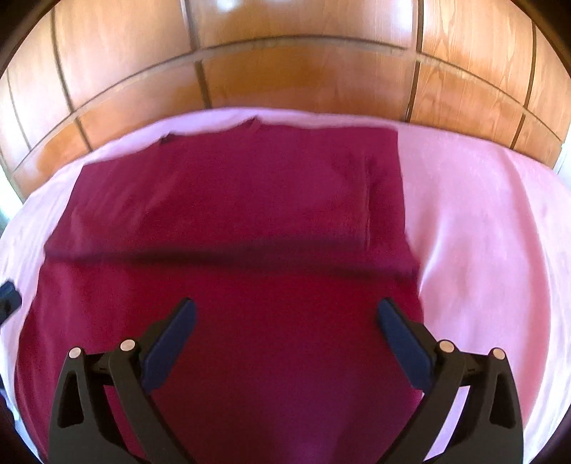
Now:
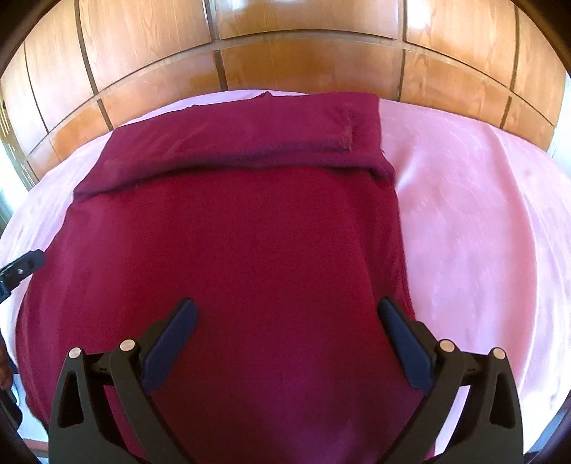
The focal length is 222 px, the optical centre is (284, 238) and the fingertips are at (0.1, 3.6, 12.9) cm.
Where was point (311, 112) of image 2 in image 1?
[315, 161]
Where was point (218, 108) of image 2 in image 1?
[195, 147]
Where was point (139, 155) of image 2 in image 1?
[102, 217]
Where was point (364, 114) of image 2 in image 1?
[382, 163]
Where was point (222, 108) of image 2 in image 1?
[201, 147]
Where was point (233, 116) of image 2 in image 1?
[214, 163]
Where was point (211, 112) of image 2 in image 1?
[186, 154]
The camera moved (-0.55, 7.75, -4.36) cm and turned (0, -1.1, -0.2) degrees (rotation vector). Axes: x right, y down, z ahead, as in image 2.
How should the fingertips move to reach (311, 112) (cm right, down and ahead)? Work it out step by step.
Same point in image 1: (315, 161)
Lens distortion: too large to triangulate
Estimated depth ≈ 20.2 cm
Right of the camera ≈ 2.8 cm
Down from the camera ≈ -13.1 cm
From the fingertips = (right, down, depth) − fingertips = (2.8, -13.1, 20.2) − (0.1, 3.6, 12.9) = (2.7, -16.7, 7.3) cm
Between the fingers? no
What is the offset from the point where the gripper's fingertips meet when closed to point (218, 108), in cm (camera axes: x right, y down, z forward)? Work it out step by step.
Same point in image 1: (195, 147)
Lens distortion: too large to triangulate
Estimated depth ≈ 22.6 cm
Right of the camera ≈ -8.0 cm
Down from the camera ≈ -15.7 cm
From the fingertips = (right, down, depth) − fingertips = (-8.0, -15.7, 22.6) − (0.1, 3.6, 12.9) = (-8.1, -19.3, 9.7) cm
Between the fingers? no
